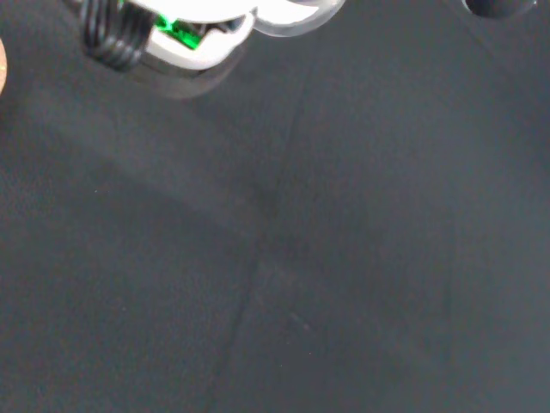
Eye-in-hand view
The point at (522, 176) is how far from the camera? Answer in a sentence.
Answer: In camera coordinates, the point at (522, 176) has a depth of 65.2 centimeters.
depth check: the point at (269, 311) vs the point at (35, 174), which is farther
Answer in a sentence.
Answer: Of the point at (269, 311) and the point at (35, 174), the more remote from the camera is the point at (269, 311).
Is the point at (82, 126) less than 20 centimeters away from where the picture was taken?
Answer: no
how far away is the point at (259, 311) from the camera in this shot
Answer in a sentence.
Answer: In this image, the depth of the point at (259, 311) is roughly 36.2 centimeters.
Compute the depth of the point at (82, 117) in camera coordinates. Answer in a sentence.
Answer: The distance from the camera to the point at (82, 117) is 31.6 centimeters.
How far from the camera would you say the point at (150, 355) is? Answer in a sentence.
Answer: Measured from the camera, the point at (150, 355) is 30.7 centimeters away.
